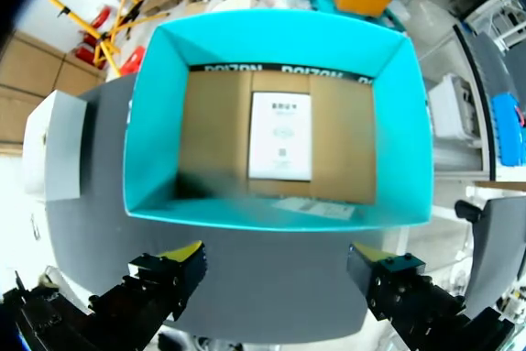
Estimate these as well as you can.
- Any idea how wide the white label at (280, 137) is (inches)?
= 4.3
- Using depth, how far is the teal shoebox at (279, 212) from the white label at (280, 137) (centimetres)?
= 15.5
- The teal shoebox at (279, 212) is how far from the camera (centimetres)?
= 24.8
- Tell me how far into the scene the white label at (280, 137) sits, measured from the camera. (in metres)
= 0.347
